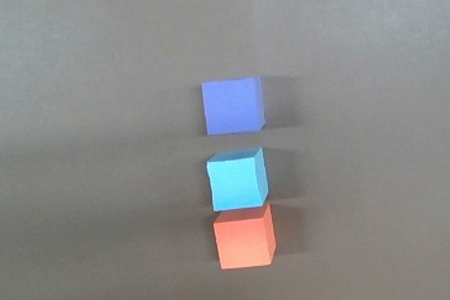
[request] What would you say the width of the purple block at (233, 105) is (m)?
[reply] Approximately 0.067 metres
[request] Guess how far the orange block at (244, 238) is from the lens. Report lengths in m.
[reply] Approximately 0.588 metres
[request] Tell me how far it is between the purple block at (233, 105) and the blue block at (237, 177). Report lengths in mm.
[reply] Approximately 84 millimetres
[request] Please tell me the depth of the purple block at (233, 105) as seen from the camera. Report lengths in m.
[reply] Approximately 0.552 metres
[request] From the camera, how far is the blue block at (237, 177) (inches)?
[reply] Approximately 22.5 inches
